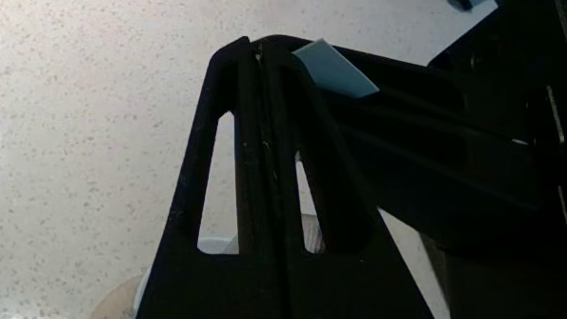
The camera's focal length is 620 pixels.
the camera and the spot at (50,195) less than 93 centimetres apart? yes
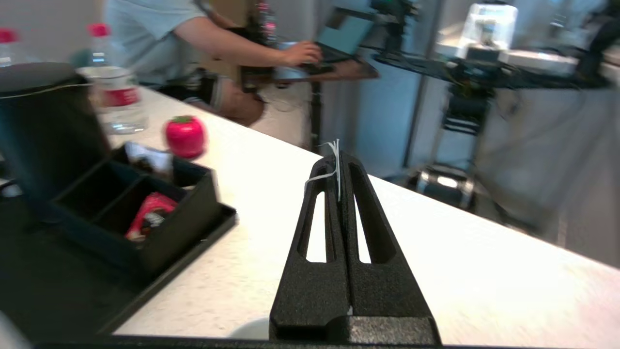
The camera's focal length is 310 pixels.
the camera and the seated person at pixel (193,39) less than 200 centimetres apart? yes
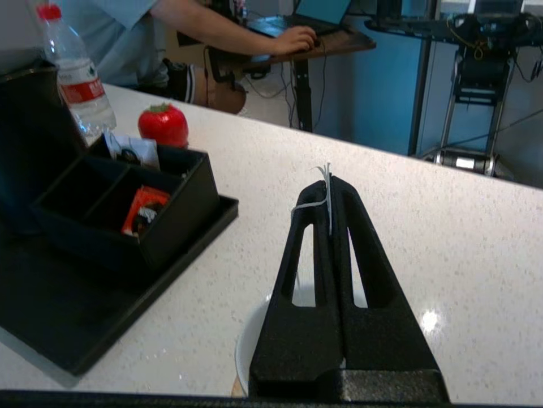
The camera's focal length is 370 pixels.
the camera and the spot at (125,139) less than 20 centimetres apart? no
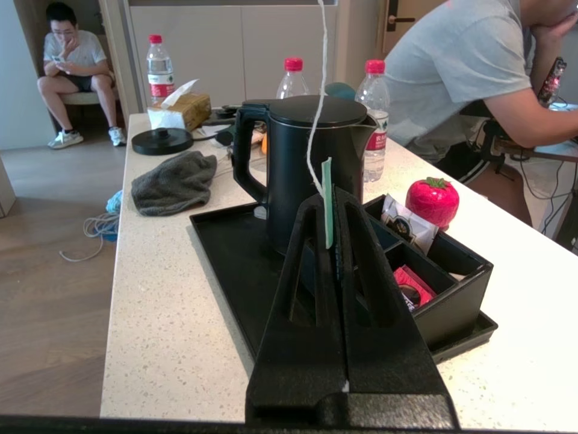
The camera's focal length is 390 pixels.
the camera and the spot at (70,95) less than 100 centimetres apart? no
